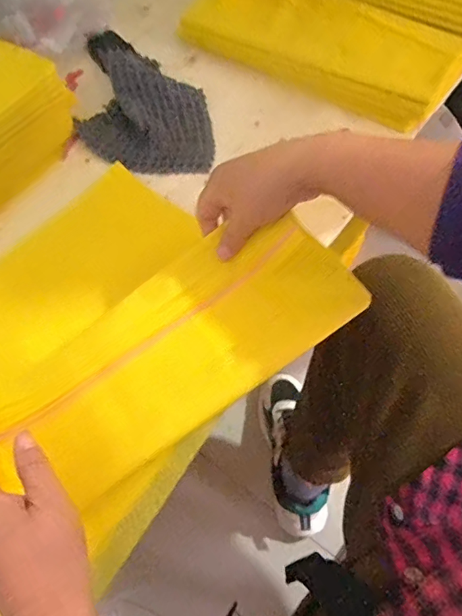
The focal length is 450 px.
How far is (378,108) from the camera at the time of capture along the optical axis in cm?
55.0

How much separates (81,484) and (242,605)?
0.480 metres

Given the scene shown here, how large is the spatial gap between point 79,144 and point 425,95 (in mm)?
425

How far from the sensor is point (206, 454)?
0.772 metres

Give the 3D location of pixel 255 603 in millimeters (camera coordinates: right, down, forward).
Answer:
(38, 452, 684)

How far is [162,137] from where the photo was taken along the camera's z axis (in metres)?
0.568

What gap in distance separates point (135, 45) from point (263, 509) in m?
0.760

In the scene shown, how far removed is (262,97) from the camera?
0.596 meters

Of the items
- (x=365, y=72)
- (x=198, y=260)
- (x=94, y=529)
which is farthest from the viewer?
(x=365, y=72)

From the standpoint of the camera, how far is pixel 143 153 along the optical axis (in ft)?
1.834

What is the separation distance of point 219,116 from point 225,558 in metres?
0.661

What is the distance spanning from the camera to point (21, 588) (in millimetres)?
256

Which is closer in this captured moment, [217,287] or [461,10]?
[217,287]

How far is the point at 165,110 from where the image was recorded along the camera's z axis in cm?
58.2

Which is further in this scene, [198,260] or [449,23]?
[449,23]

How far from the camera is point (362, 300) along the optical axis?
0.364 meters

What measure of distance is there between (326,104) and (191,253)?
31.4cm

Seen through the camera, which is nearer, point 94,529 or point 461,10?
point 94,529

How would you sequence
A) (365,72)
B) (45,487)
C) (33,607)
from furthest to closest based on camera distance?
(365,72)
(45,487)
(33,607)

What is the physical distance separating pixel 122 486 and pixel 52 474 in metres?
0.073

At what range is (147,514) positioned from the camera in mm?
358

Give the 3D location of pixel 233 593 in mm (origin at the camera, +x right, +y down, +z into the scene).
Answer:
(5, 440, 688)

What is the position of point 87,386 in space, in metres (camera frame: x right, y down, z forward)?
(-0.122, 0.067, 0.379)
